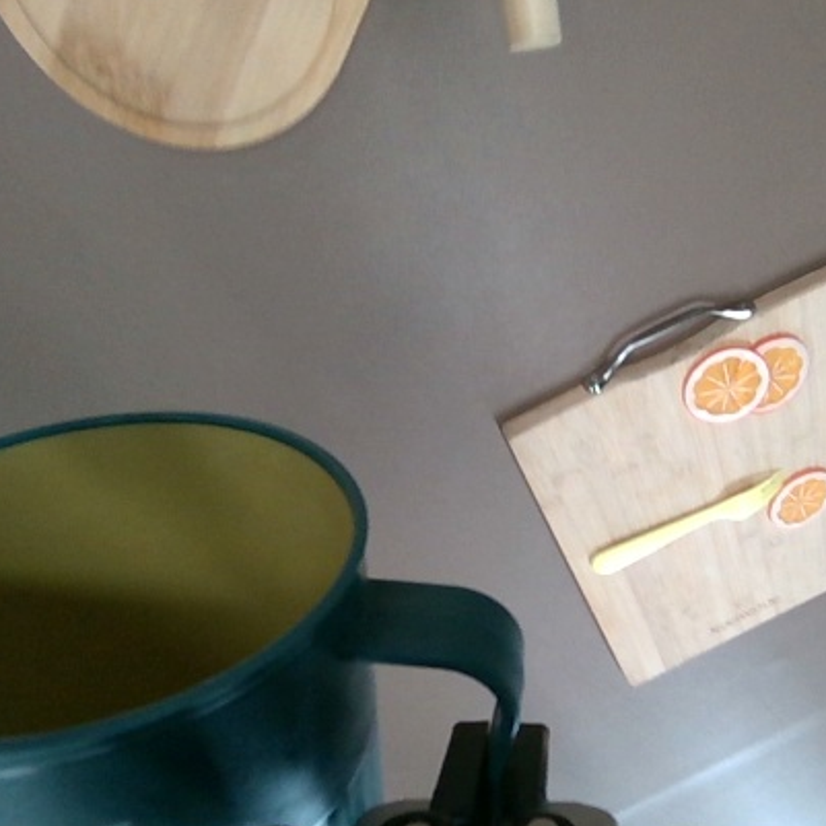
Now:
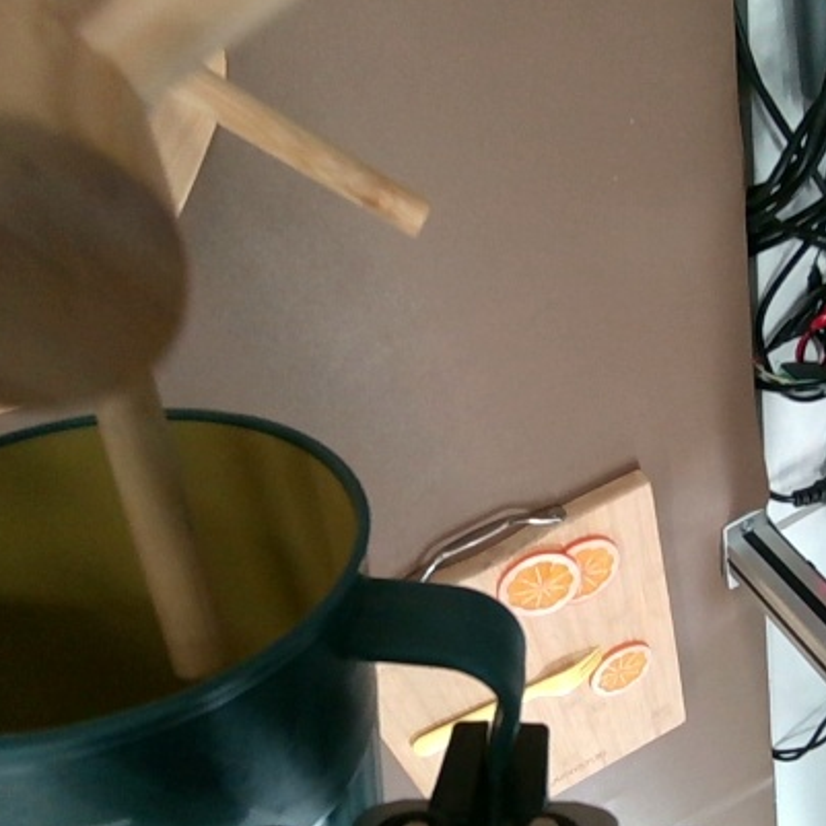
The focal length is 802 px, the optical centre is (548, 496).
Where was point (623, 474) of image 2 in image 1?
[816, 268]
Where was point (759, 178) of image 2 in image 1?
out of view
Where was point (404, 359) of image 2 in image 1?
[603, 114]
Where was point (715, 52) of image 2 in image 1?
out of view
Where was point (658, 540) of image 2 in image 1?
out of view
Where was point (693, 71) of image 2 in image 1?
out of view
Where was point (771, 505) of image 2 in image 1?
out of view
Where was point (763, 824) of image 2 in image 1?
out of view
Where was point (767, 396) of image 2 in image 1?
out of view
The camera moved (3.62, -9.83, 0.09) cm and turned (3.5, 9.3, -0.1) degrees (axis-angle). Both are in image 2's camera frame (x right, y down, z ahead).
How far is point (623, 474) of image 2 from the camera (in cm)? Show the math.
In image 1: (816, 268)
Lens distortion: small
With the camera's turn undone = (816, 268) rotated by (-3.5, -9.3, 0.1) degrees = (675, 328)
Disparity in y = 328 − 474 = -146 px
Pixels from centre = 328 − 496 = -168 px
Depth = (focal length × move down − pixels from centre × move ahead) ÷ disparity = (802 × (-9.83) − (-168) × 0.09) ÷ (-146) = (-7883.66 − (-15.12)) ÷ (-146) = -7868.54 ÷ (-146) = 53.9 cm
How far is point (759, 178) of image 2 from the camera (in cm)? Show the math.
In image 1: out of view, so can't triangulate
Depth by eye ≈ 44.5 cm
